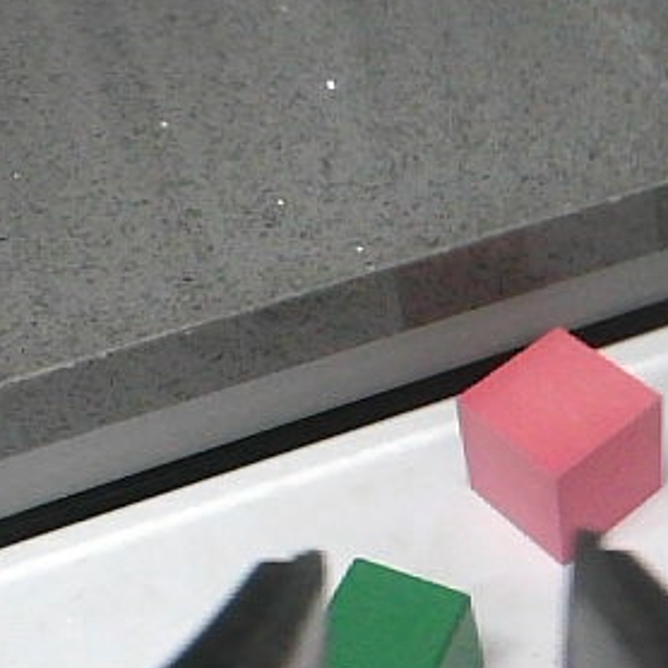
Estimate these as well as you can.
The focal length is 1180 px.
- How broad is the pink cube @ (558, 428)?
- ~8.4 cm
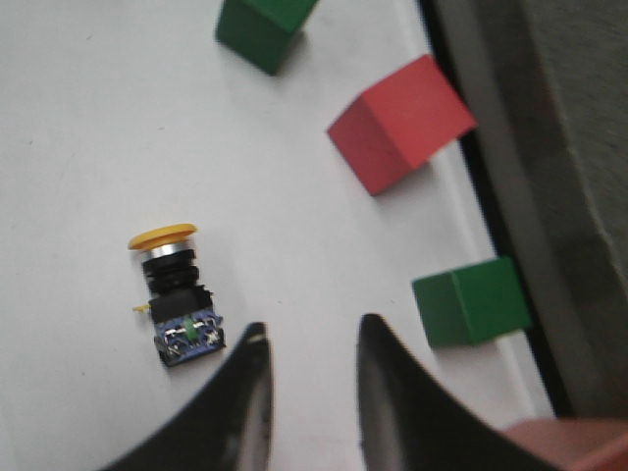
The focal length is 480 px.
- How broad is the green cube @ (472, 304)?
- ~4.6 cm
